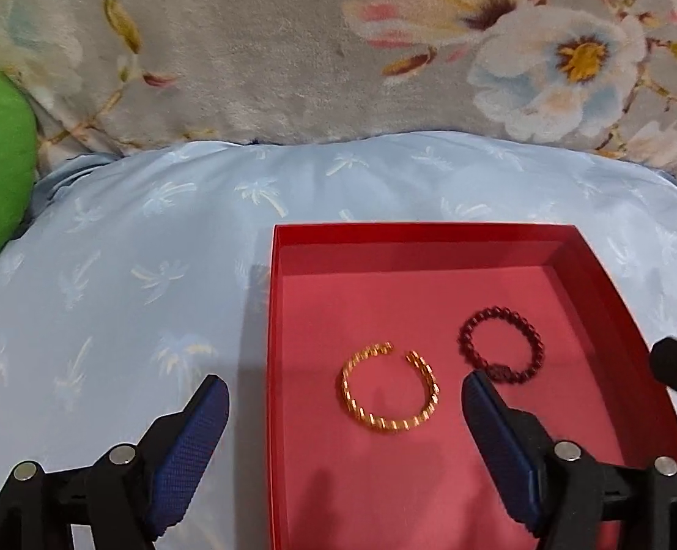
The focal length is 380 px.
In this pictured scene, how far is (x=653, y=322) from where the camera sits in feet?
0.837

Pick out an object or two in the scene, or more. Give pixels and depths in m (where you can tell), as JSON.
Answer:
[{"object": "gold open-cuff bracelet", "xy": [390, 395]}, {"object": "grey floral blanket", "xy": [282, 32], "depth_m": 0.296}, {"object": "red tray", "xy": [605, 282], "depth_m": 0.228}, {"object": "dark red beaded bracelet", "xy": [501, 345]}, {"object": "pale blue patterned cloth", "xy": [128, 293], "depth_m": 0.247}]

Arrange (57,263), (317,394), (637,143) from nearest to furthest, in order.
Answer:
1. (317,394)
2. (57,263)
3. (637,143)

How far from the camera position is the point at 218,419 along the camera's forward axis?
0.104m

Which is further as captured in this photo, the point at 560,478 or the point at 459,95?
the point at 459,95

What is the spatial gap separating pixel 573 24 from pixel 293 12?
27.7 cm

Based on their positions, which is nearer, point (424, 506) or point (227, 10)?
point (424, 506)

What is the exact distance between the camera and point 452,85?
351 millimetres

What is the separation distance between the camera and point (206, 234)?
284 mm

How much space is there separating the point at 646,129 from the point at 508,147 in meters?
0.238

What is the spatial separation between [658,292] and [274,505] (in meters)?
0.384

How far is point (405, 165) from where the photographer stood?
0.343 meters

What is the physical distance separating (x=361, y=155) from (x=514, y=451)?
32.9cm

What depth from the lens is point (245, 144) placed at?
409 millimetres

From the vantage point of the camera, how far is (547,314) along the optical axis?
261mm

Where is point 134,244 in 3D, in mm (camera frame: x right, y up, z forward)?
(-166, 25, 274)

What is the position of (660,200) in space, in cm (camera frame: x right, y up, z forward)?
(40.1, 9.2, 33.4)

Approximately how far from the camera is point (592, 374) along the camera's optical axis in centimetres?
22.5
